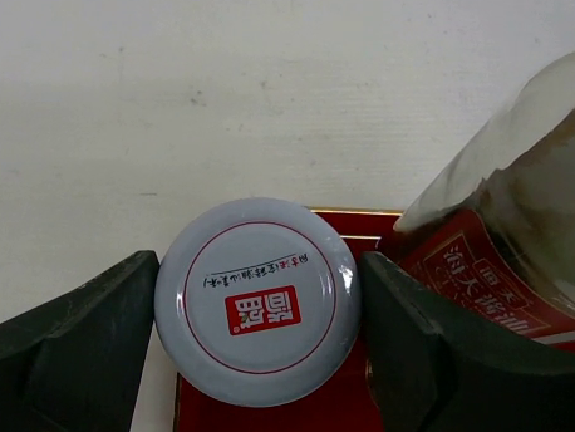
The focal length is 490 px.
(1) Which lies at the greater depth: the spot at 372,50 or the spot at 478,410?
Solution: The spot at 372,50.
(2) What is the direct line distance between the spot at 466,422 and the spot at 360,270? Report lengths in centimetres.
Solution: 7.8cm.
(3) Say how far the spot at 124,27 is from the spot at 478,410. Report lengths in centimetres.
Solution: 31.2cm.
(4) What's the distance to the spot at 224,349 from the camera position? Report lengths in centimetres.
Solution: 13.7cm.
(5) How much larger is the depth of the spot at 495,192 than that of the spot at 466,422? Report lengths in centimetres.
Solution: 4.7cm.
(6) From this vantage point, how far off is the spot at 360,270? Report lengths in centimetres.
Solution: 14.4cm.
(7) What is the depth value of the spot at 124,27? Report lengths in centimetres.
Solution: 30.8cm.
